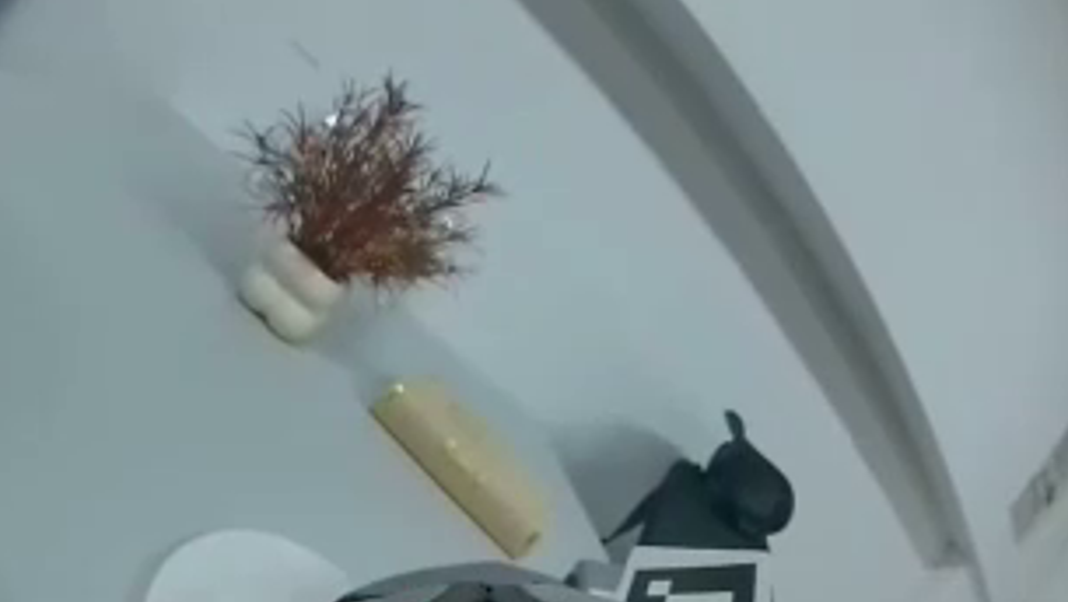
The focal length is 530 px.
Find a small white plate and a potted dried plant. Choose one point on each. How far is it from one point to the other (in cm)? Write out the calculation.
Small white plate: at (229, 586), depth ≈ 23.0 cm
Potted dried plant: at (362, 204), depth ≈ 46.5 cm
Difference across the image ≈ 23.9 cm
Depth difference = 46.5 - 23.0 = 23.5 cm
Total distance = √(difference across the image² + depth difference²) = √(23.9² + 23.5²) = 33.5 cm
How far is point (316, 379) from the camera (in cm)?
50.8
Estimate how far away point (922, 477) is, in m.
1.384
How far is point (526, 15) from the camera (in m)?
0.880
